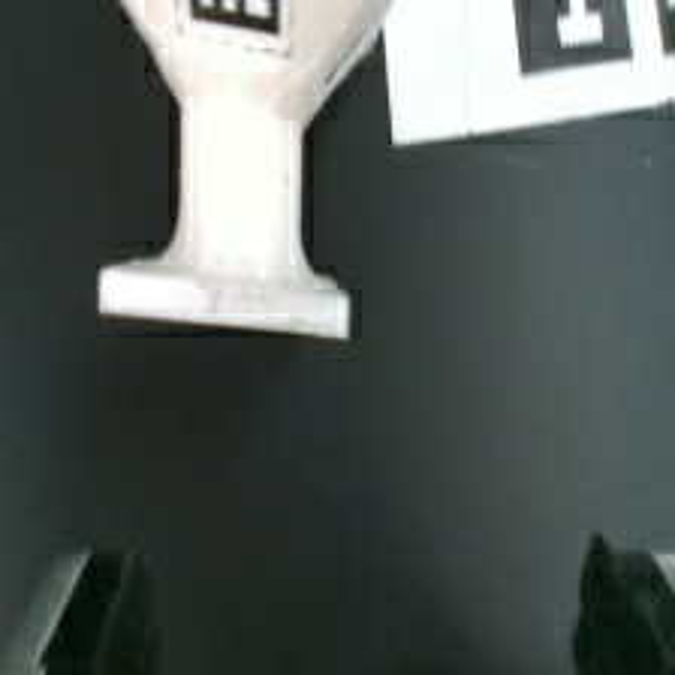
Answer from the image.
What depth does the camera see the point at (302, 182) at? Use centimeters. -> about 17.0 cm
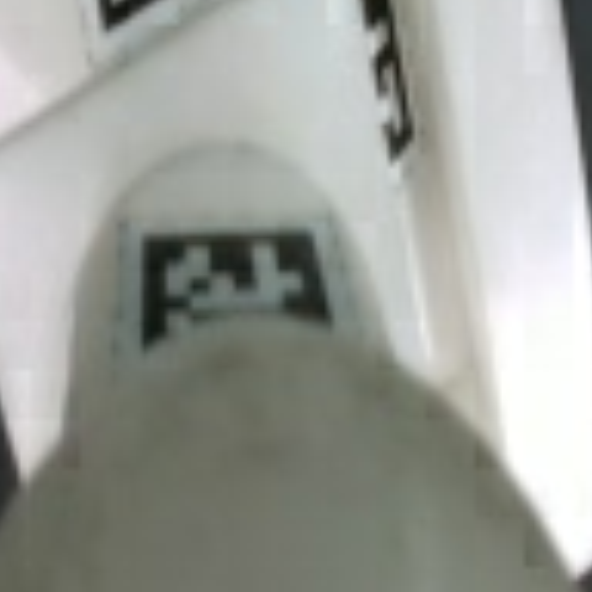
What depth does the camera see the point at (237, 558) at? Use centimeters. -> about 7.1 cm
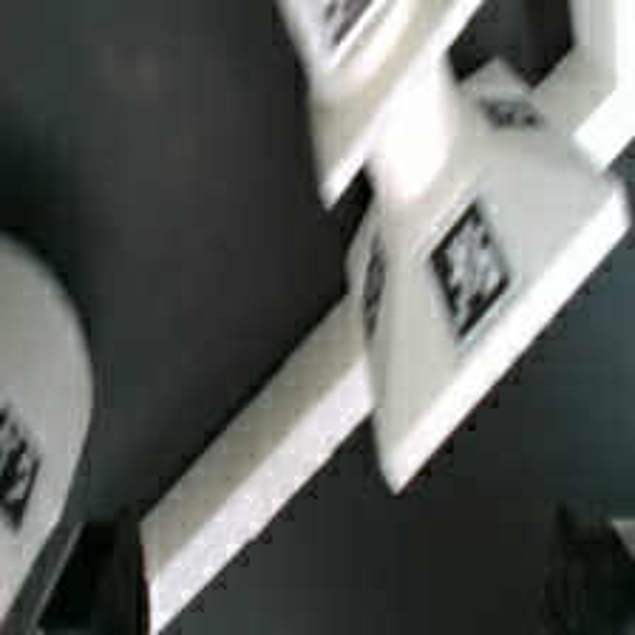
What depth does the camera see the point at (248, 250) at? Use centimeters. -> about 21.5 cm
